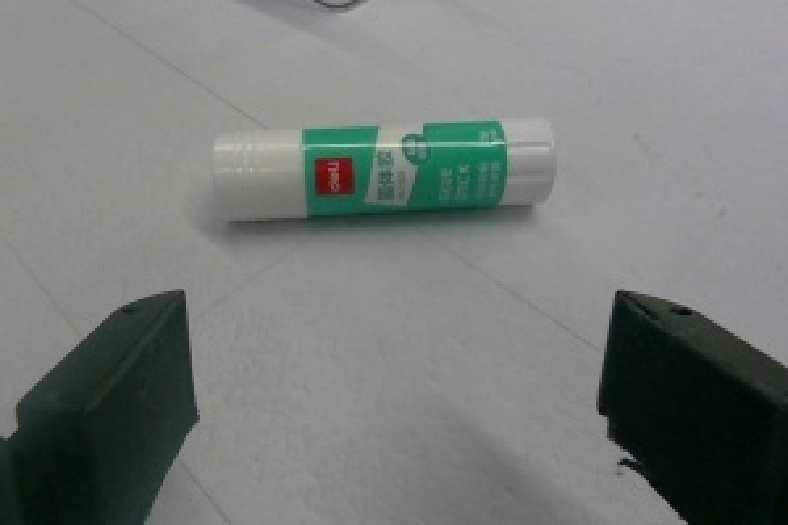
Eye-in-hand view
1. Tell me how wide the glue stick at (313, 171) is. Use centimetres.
Close to 2.3 centimetres.
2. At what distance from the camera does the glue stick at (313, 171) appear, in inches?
Around 6.2 inches.
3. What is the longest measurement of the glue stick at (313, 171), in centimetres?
I'd say 9.6 centimetres.
